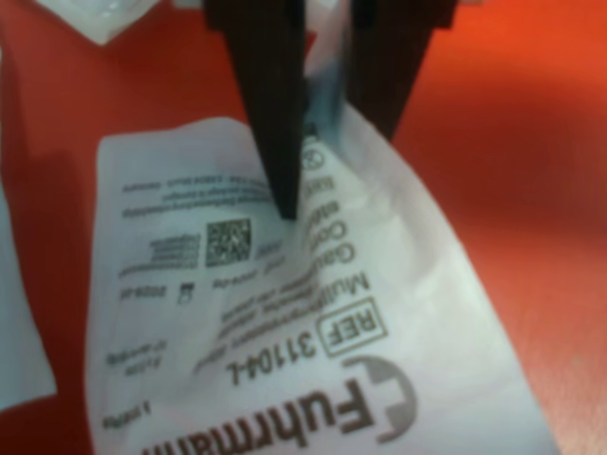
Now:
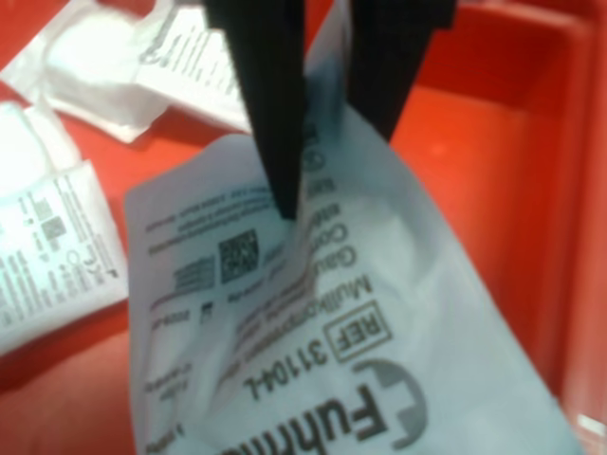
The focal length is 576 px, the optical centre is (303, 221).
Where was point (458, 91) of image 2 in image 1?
out of view
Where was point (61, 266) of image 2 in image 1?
out of view
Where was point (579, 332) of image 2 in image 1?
out of view
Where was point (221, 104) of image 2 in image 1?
out of view
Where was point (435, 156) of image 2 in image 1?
out of view
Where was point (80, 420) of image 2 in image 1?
out of view
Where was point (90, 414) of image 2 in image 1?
out of view
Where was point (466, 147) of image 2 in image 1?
out of view
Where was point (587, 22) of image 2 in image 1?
out of view
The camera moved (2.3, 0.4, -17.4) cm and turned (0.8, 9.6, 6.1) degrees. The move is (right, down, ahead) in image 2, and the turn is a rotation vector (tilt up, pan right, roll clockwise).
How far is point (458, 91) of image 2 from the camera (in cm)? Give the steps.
Same point in image 1: out of view, so can't triangulate
Depth: about 32.4 cm
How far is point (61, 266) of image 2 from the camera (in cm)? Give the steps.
Same point in image 1: out of view, so can't triangulate
Depth: about 25.1 cm
